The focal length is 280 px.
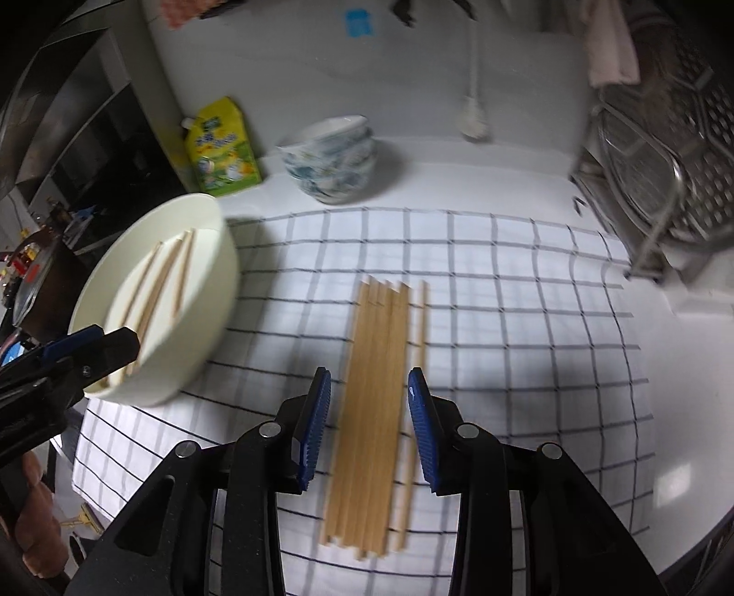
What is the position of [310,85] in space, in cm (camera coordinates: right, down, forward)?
(-8.7, -33.7, 31.1)

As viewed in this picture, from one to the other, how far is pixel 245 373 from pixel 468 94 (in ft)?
1.49

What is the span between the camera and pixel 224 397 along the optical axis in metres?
0.24

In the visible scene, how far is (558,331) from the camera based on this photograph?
0.23m

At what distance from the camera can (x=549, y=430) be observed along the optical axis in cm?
18.4

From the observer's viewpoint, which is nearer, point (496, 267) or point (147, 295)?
point (496, 267)

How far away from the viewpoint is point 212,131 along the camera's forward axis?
359mm

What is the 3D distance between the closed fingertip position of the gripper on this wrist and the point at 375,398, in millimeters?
97

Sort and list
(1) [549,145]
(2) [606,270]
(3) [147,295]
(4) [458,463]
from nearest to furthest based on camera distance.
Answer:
(4) [458,463]
(2) [606,270]
(3) [147,295]
(1) [549,145]

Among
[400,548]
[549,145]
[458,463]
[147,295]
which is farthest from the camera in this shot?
[549,145]

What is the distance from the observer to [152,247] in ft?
1.14

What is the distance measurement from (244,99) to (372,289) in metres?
0.38

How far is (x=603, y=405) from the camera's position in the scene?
180mm

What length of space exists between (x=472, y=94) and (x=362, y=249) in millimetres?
280

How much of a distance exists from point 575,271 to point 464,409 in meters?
0.20

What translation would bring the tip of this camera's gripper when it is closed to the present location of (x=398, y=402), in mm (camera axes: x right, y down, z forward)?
(23, 35, 87)

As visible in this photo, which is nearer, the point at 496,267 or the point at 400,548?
the point at 400,548

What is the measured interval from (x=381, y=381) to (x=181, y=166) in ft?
1.60

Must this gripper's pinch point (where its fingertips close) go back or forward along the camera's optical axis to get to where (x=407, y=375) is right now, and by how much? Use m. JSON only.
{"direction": "forward", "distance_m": 0.099}

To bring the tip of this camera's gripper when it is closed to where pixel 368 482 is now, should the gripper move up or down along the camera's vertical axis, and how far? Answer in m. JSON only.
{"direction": "down", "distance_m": 0.091}

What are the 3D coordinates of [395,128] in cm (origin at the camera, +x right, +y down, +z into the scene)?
(4.1, -28.3, 36.5)

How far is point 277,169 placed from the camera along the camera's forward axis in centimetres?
43.6

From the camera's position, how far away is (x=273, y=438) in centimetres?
7.3

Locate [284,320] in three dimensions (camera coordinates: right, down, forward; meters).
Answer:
(-0.084, 0.007, 0.273)

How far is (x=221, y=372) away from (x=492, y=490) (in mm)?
267

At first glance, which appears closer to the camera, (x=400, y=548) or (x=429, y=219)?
(x=400, y=548)

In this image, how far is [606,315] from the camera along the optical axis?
22.3 cm
